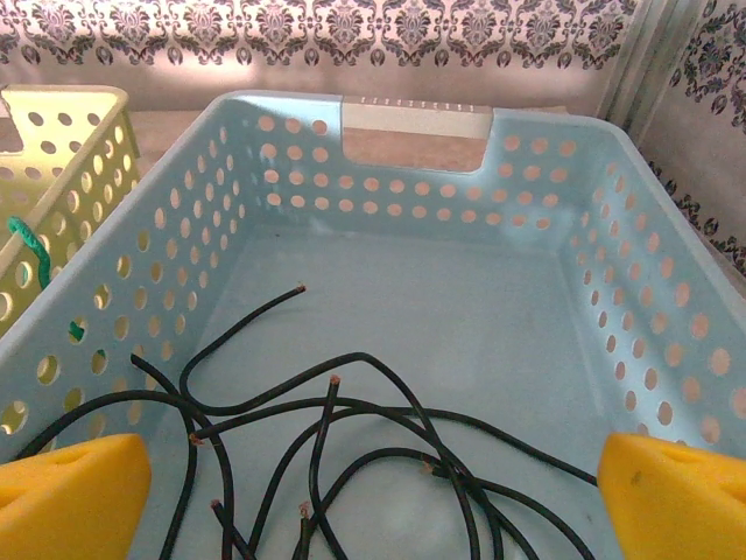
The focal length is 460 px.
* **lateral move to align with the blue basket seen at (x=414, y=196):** right: 0.024m
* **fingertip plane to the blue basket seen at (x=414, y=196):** 0.198m
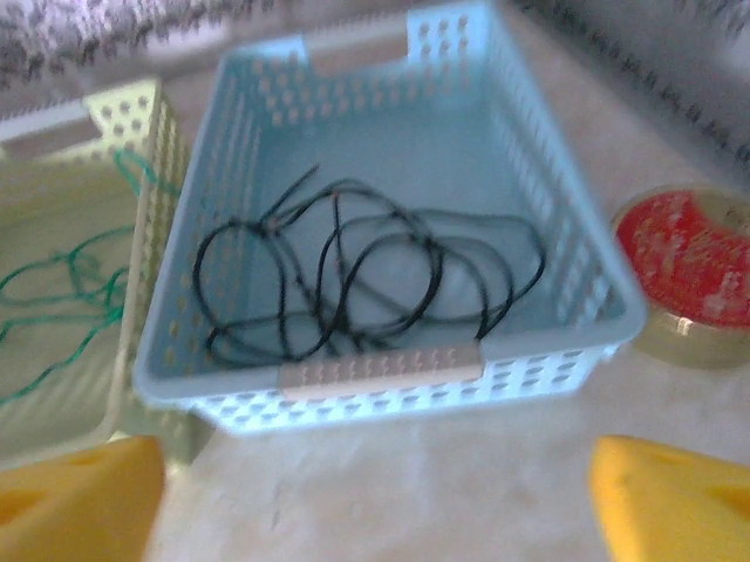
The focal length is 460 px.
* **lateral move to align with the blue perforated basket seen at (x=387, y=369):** right: 0.004m
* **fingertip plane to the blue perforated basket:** 0.074m
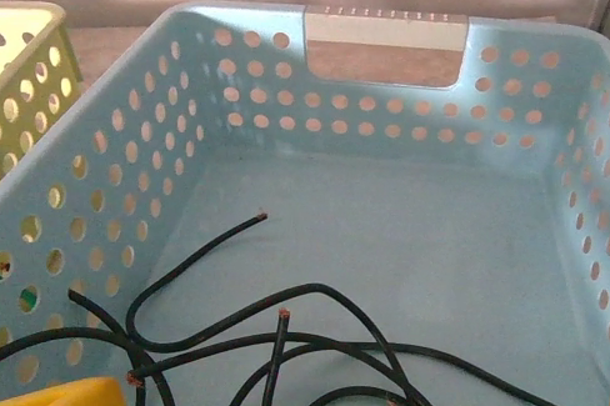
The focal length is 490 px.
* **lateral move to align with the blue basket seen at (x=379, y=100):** right: 0.007m
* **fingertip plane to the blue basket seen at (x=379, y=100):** 0.196m
